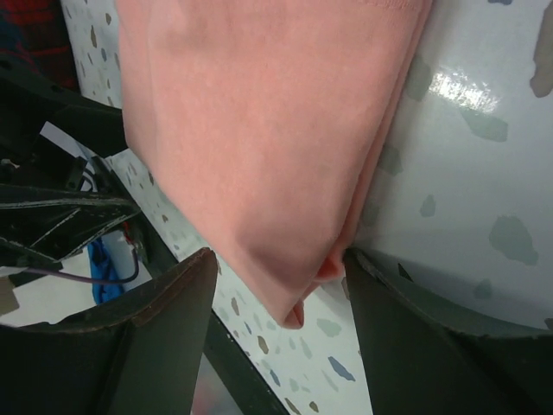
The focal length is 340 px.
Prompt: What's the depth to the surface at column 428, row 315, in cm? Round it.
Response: 7 cm

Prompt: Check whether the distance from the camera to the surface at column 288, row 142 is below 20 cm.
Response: yes

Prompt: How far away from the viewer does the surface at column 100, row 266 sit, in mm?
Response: 879 mm

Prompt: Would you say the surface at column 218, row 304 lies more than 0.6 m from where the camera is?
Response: no

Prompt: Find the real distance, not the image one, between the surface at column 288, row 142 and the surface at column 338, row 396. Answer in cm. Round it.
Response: 16 cm

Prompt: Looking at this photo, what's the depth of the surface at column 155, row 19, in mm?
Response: 153 mm

